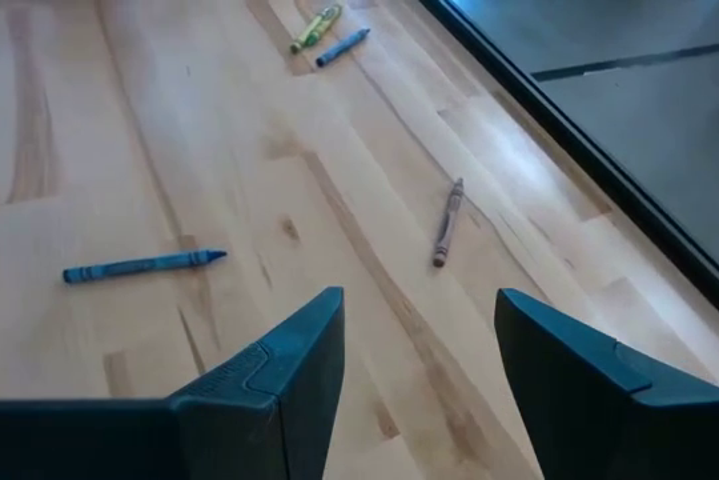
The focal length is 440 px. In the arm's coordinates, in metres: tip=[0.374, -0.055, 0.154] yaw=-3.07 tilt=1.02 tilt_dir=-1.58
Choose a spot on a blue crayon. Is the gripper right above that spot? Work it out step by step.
Blue crayon: pixel (187, 259)
Where the gripper would land: (368, 453)
Gap right in the image: about -0.122 m
Gap up in the image: about 0.107 m
Image right, in the arm's axes = (cos(yaw), sin(yaw)) = (cos(-3.07), sin(-3.07)) = (-0.997, -0.072)
Image up, in the arm's axes = (-sin(yaw), cos(yaw)) = (0.072, -0.997)
Move = gap right * image right + gap up * image up = -0.122 * (-0.997, -0.072) + 0.107 * (0.072, -0.997) = (0.129, -0.098) m
Target = tip + move = (0.374, -0.055) + (0.129, -0.098) = (0.503, -0.153) m
Distance to move = sqrt(0.129^2 + (-0.098)^2) = 0.162 m
Lined up (within 0.02 m)? 0.162 >= 0.02, so no
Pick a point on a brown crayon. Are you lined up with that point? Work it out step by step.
Brown crayon: pixel (456, 198)
Where the gripper would land: (368, 453)
Gap right in the image: about 0.065 m
Gap up in the image: about 0.192 m
Image right, in the arm's axes = (cos(yaw), sin(yaw)) = (cos(-3.07), sin(-3.07)) = (-0.997, -0.072)
Image up, in the arm's axes = (-sin(yaw), cos(yaw)) = (0.072, -0.997)
Move = gap right * image right + gap up * image up = 0.065 * (-0.997, -0.072) + 0.192 * (0.072, -0.997) = (-0.051, -0.196) m
Target = tip + move = (0.374, -0.055) + (-0.051, -0.196) = (0.323, -0.251) m
Distance to move = sqrt((-0.051)^2 + (-0.196)^2) = 0.203 m
Lined up (within 0.02 m)? 0.203 >= 0.02, so no
